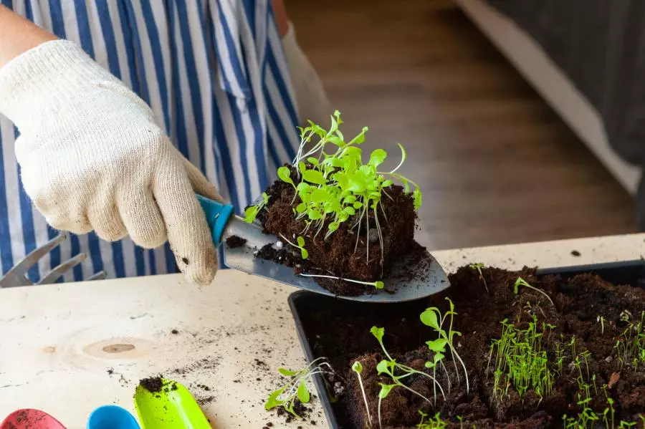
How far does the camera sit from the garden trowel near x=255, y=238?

About 711mm.

